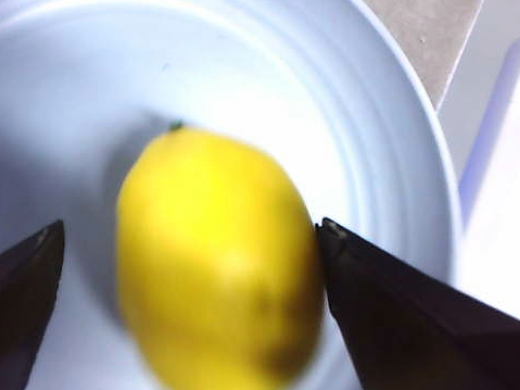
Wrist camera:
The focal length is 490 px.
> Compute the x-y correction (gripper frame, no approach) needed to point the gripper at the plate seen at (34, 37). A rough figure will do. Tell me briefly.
6 cm to the left and 4 cm up.
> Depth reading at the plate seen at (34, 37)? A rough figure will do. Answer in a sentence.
It's 19 cm away.
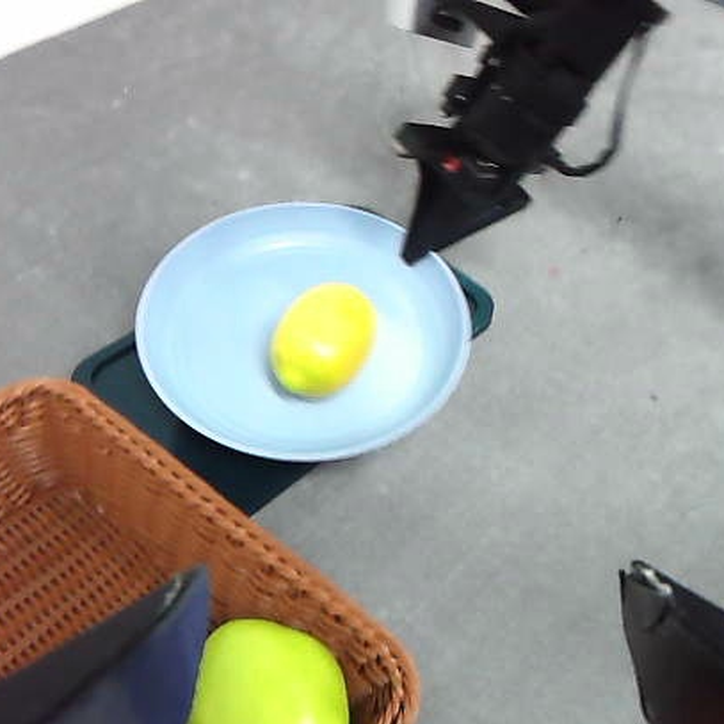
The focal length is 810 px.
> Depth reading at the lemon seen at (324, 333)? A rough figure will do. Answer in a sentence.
It's 52 cm away.
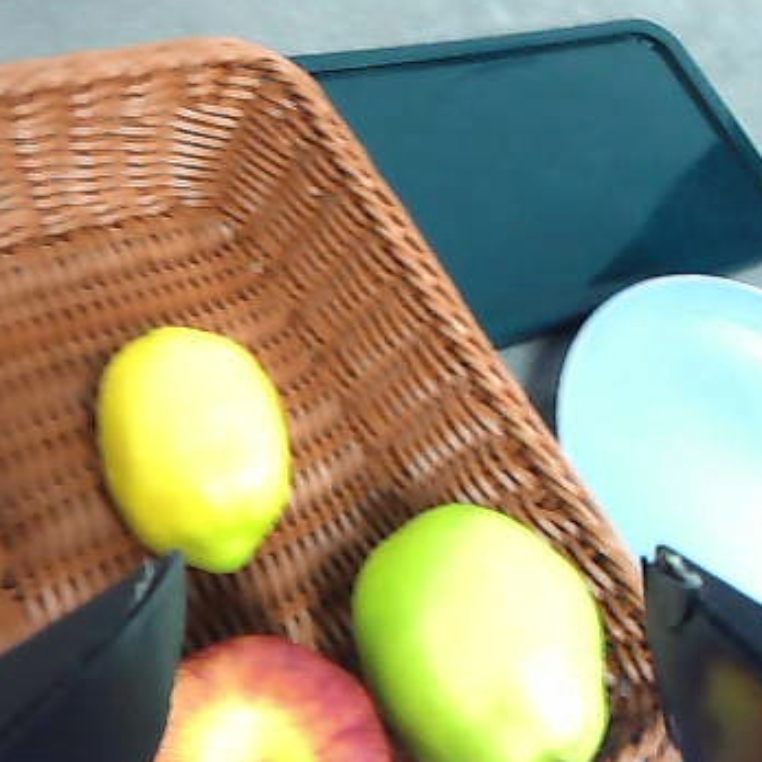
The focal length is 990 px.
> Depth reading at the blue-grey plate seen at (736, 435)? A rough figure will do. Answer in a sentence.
It's 46 cm away.
